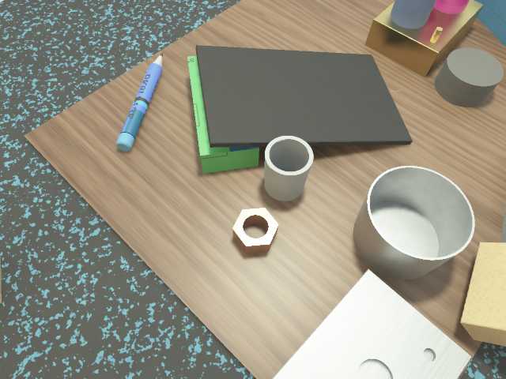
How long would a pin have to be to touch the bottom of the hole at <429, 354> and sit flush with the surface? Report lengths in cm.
0.3
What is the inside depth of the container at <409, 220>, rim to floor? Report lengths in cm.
4.0
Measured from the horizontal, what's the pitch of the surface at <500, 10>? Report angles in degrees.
90
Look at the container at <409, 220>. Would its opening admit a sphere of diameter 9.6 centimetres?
no
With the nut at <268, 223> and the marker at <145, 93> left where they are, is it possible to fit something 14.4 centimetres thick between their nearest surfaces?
no
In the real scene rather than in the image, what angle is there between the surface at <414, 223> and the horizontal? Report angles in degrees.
0
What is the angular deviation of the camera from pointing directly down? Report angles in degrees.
30
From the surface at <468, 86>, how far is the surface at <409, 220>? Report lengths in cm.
12.6
